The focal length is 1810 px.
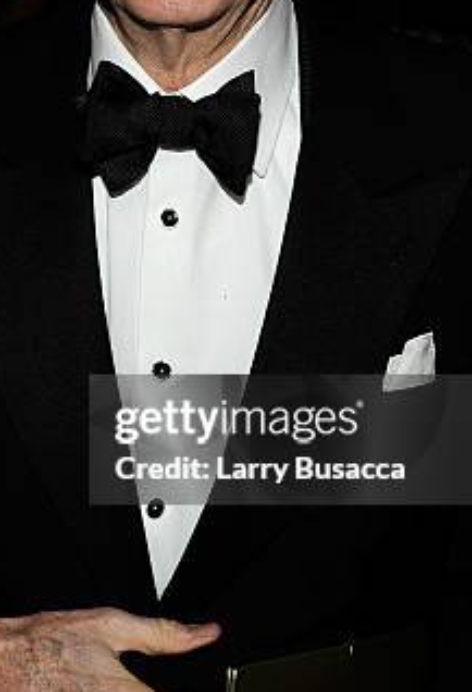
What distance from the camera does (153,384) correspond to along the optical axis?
2008mm

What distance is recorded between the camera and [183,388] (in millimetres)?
1998

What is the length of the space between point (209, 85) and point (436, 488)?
0.53 m

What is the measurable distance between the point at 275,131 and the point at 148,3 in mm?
261

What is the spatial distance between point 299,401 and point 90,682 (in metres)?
0.37

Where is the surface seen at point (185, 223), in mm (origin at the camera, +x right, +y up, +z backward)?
(-57, 140, -2061)

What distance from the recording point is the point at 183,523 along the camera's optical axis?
2.01 metres

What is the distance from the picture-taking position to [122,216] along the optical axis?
6.85 feet

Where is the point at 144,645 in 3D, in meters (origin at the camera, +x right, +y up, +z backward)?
(-0.09, -0.31, -1.88)

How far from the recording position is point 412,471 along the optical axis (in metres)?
2.03

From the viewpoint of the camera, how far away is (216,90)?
2109 millimetres

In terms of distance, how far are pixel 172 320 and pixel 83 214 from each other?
0.51ft

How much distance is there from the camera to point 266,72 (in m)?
2.13

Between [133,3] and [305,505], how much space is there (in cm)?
58

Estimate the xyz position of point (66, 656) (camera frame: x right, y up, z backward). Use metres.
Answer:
(-0.17, -0.32, -1.89)

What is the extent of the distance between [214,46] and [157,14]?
143 mm

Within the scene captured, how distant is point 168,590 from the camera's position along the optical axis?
6.42 feet

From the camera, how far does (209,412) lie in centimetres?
198
